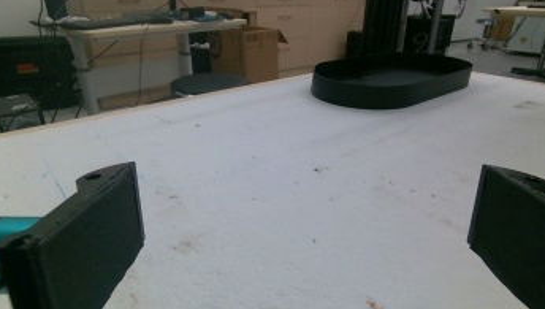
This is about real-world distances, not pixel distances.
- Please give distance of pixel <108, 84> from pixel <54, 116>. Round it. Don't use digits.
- Two feet
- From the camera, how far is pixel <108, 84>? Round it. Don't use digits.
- Six feet
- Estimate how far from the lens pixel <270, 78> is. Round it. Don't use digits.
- Eight feet
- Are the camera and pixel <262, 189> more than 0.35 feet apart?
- Yes
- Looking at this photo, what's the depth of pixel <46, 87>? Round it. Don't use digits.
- Seven feet
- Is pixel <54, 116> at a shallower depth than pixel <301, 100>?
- No
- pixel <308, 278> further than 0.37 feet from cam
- Yes
